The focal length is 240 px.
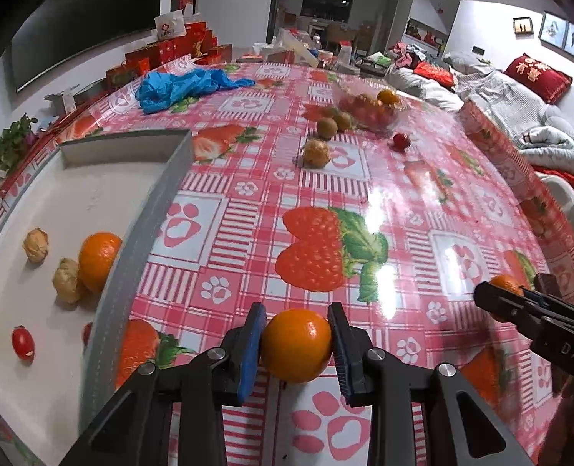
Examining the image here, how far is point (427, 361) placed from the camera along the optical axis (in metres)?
0.121

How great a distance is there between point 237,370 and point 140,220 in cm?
11.5

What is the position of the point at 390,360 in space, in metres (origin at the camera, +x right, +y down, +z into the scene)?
(0.036, 0.044, 0.069)

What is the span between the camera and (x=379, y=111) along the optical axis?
0.279m

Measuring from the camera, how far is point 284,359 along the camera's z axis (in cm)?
8.8

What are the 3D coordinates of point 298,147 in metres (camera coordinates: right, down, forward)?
(0.013, -0.096, 0.254)

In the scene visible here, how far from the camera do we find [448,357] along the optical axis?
122 millimetres

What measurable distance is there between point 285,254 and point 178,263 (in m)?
0.076

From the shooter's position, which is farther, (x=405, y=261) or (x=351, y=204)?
(x=351, y=204)

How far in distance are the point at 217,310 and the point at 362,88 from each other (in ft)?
1.316

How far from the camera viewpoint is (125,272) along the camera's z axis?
0.117m

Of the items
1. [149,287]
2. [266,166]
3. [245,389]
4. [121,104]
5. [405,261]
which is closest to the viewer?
[245,389]

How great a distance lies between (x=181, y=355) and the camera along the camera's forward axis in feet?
0.375

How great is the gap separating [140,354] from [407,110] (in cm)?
40.9

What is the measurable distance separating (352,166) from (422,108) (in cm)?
42.9

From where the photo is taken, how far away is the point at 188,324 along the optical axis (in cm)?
12.7

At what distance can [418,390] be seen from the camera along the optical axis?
5.8cm

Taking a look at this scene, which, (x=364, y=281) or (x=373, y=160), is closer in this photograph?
(x=364, y=281)

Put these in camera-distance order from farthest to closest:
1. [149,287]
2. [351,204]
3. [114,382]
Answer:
[351,204], [149,287], [114,382]

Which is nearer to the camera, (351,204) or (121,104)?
(351,204)

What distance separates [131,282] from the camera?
0.410 feet

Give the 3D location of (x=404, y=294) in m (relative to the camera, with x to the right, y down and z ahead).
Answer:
(0.085, 0.044, 0.153)

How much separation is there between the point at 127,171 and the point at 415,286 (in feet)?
0.948
